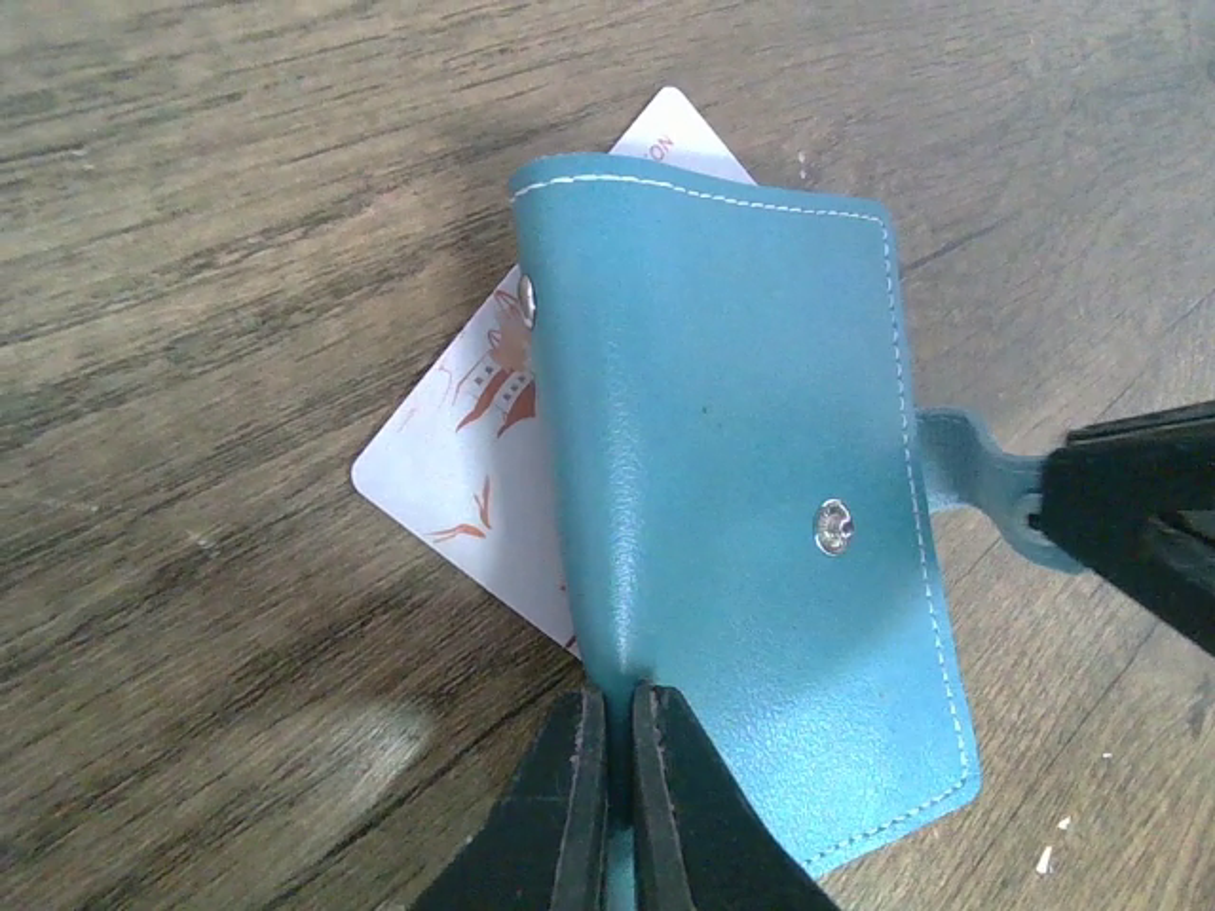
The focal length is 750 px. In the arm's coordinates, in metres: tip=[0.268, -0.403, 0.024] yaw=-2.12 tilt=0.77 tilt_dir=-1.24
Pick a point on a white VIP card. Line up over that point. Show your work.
White VIP card: pixel (458, 469)
Going straight down, the gripper lands at: (620, 732)
Gap right in the image ≈ -0.017 m
Gap up in the image ≈ 0.034 m
Image right, in the arm's axes = (cos(yaw), sin(yaw)) = (cos(-2.12), sin(-2.12)) = (-0.522, -0.853)
Image up, in the arm's axes = (-sin(yaw), cos(yaw)) = (0.853, -0.522)
Move = gap right × image right + gap up × image up = -0.017 × (-0.522, -0.853) + 0.034 × (0.853, -0.522) = (0.038, -0.003) m
New position = tip + move = (0.268, -0.403) + (0.038, -0.003) = (0.306, -0.406) m
Length of the move = √(0.038² + (-0.003)²) = 0.038 m
Lined up before moving (within 0.02 m)? 0.038 ≥ 0.02, so no
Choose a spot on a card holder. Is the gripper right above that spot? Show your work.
Card holder: pixel (724, 361)
Going straight down, the gripper lands at: (620, 732)
Gap right in the image ≈ 0.012 m
Gap up in the image ≈ 0.049 m
Image right, in the arm's axes = (cos(yaw), sin(yaw)) = (cos(-2.12), sin(-2.12)) = (-0.522, -0.853)
Image up, in the arm's axes = (-sin(yaw), cos(yaw)) = (0.853, -0.522)
Move = gap right × image right + gap up × image up = 0.012 × (-0.522, -0.853) + 0.049 × (0.853, -0.522) = (0.036, -0.036) m
New position = tip + move = (0.268, -0.403) + (0.036, -0.036) = (0.304, -0.439) m
Length of the move = √(0.036² + (-0.036)²) = 0.051 m
Lined up (within 0.02 m)? 0.051 ≥ 0.02, so no
